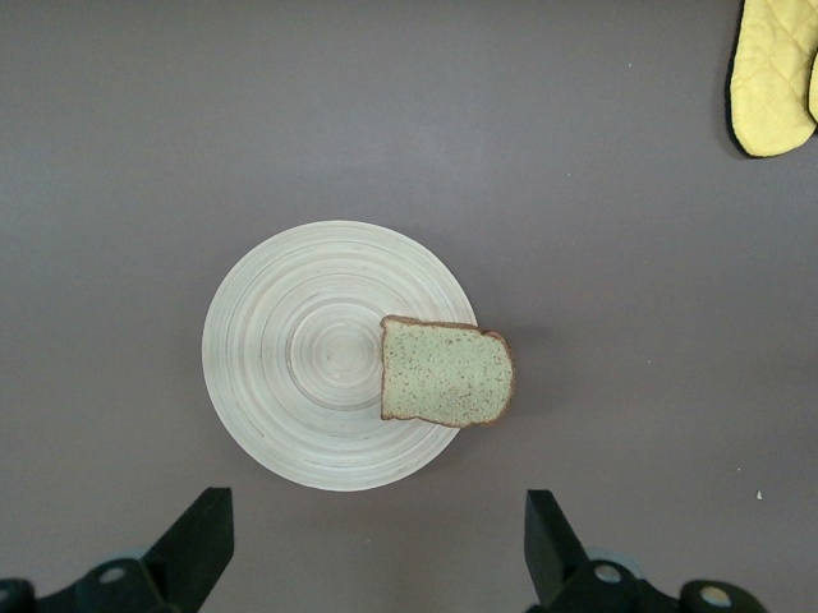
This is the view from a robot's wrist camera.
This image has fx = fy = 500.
1. Can you estimate how wide the bread seen at x=447, y=370 actually is? (Unit: inches)
5.4 inches.
2. what is distance of the plate seen at x=290, y=339 to the camera
(Unit: inches)
21.5 inches.
3. distance camera the bread seen at x=447, y=370
(Unit: inches)
20.3 inches.
